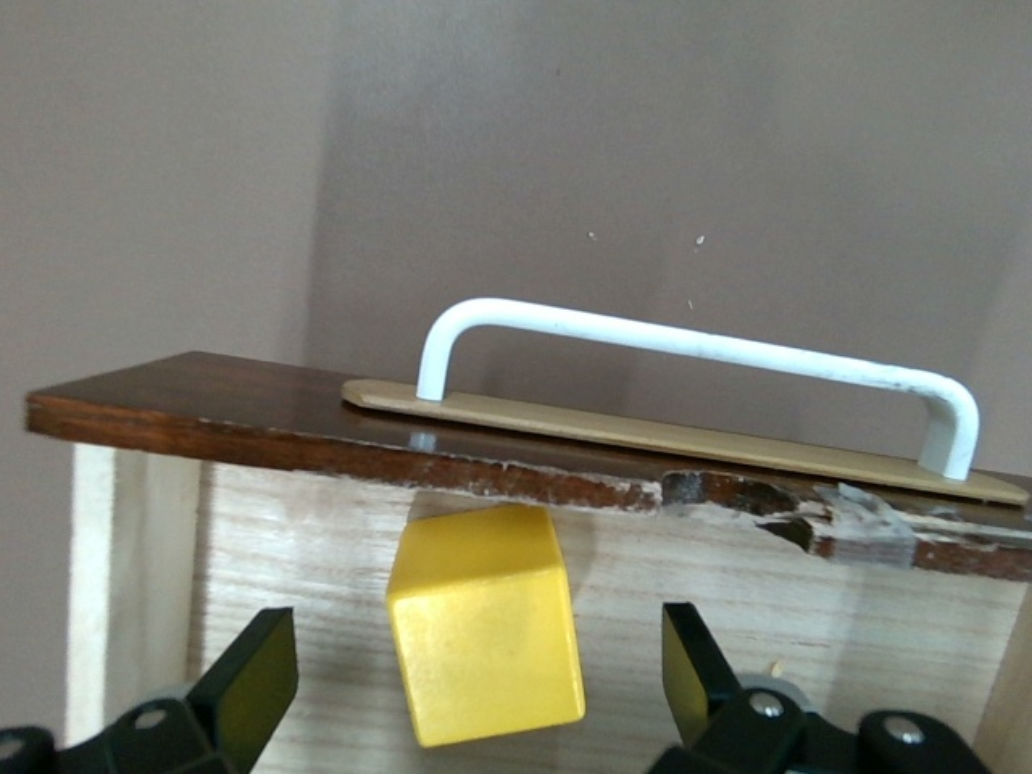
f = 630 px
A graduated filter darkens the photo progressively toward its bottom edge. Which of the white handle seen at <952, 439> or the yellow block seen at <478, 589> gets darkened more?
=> the yellow block
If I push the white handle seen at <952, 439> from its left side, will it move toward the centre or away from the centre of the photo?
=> away from the centre
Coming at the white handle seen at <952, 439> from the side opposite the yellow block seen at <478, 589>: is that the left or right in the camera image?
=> right
